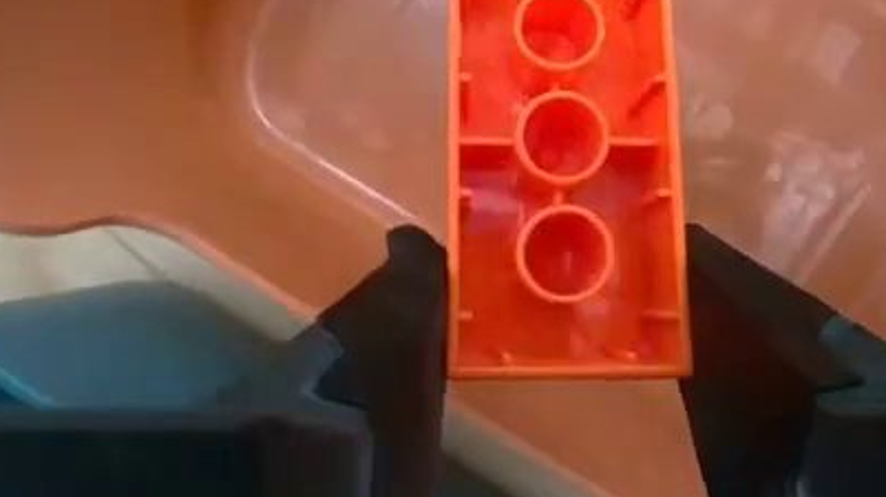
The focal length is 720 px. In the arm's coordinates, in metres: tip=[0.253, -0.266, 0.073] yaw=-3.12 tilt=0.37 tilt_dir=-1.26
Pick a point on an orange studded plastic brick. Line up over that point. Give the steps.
Orange studded plastic brick: pixel (562, 144)
Going straight down, the gripper lands at: (547, 267)
Error right in the picture ≈ 0.002 m
Error up in the picture ≈ 0.018 m
Picture right, in the arm's axes = (cos(yaw), sin(yaw)) = (cos(-3.12), sin(-3.12)) = (-1.000, -0.022)
Picture up, in the arm's axes = (-sin(yaw), cos(yaw)) = (0.022, -1.000)
Move = error right · picture right + error up · picture up = 0.002 · (-1.000, -0.022) + 0.018 · (0.022, -1.000) = (-0.002, -0.018) m
Target = tip + move = (0.253, -0.266) + (-0.002, -0.018) = (0.251, -0.284) m
Distance to move = √((-0.002)² + (-0.018)²) = 0.018 m
Already lined up (within 0.02 m)? 0.018 < 0.02, so yes
